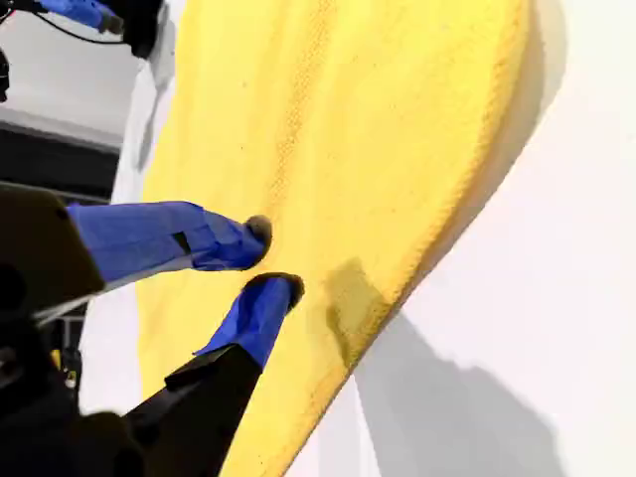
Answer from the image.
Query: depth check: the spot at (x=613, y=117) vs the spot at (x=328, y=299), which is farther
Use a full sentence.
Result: Between the spot at (x=613, y=117) and the spot at (x=328, y=299), the more distant from the lens is the spot at (x=328, y=299).
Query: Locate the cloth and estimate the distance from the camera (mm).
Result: (x=349, y=129), 162 mm
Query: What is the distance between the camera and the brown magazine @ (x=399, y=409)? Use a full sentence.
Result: This image doesn't seem to have a brown magazine in it.
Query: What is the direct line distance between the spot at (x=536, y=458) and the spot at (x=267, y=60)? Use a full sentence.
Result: distance from the spot at (x=536, y=458) to the spot at (x=267, y=60) is roughly 201 mm
